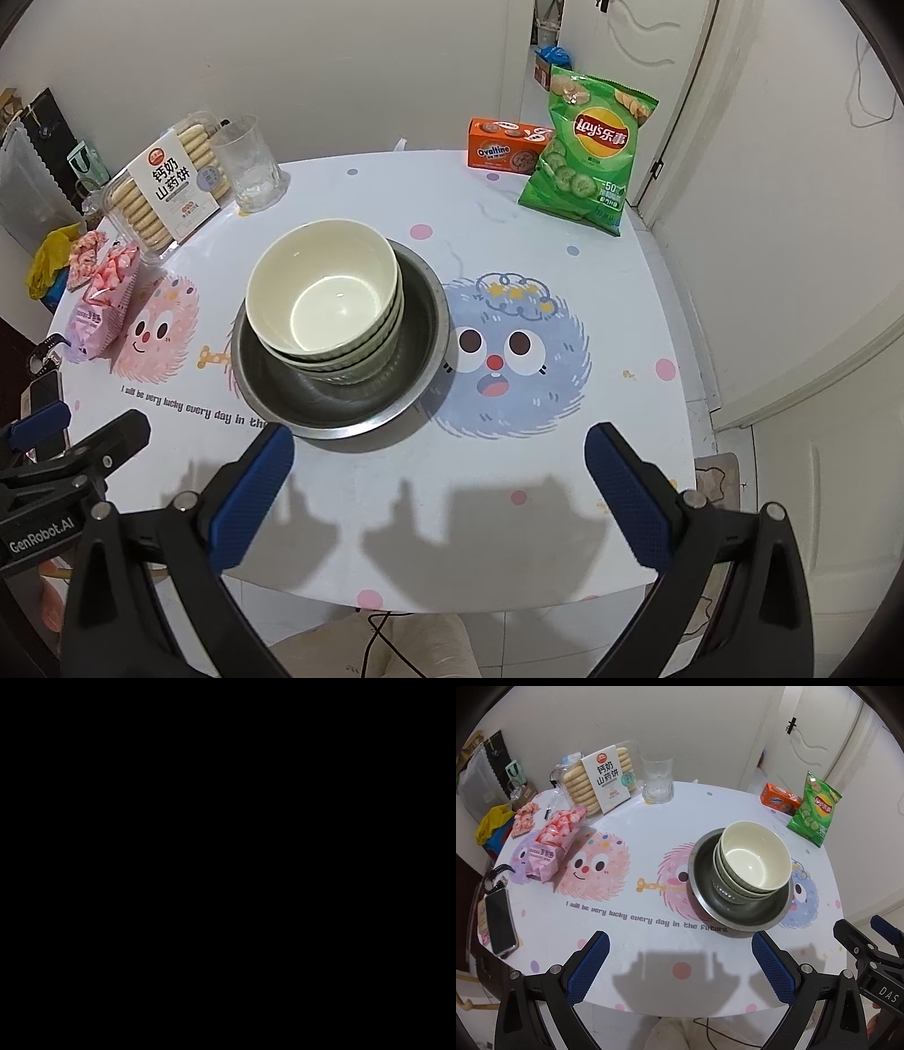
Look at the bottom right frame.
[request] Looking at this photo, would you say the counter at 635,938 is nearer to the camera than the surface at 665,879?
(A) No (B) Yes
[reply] (B)
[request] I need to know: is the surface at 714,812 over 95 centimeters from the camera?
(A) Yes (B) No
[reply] (B)
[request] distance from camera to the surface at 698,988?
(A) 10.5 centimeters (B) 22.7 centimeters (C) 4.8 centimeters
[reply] (B)
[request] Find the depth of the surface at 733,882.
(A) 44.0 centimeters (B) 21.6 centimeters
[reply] (B)
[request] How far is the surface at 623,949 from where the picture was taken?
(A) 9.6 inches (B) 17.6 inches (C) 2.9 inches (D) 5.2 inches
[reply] (A)
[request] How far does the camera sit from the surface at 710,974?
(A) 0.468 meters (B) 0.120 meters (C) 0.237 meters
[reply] (C)
